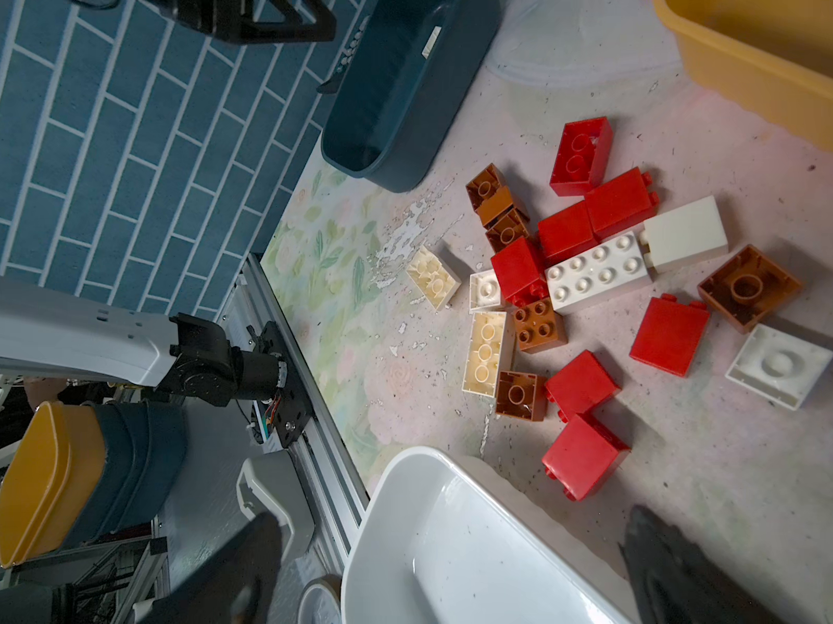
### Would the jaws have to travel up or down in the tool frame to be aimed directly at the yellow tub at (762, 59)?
Up.

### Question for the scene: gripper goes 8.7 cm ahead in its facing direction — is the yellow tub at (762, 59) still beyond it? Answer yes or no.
Yes.

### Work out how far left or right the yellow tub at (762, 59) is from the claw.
Right: 6.0 in.

